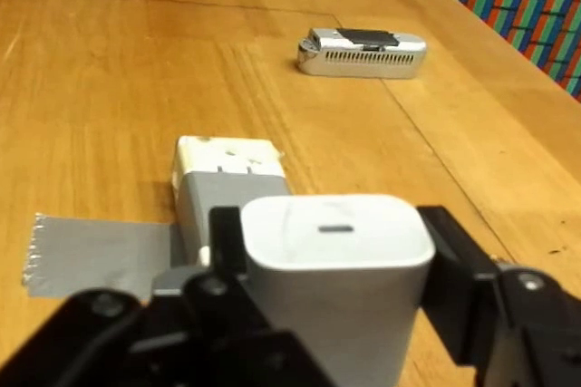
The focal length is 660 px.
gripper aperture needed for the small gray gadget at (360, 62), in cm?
~3.0 cm.
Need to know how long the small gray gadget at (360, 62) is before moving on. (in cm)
~8.7 cm.
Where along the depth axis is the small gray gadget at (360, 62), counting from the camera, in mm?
~434 mm.
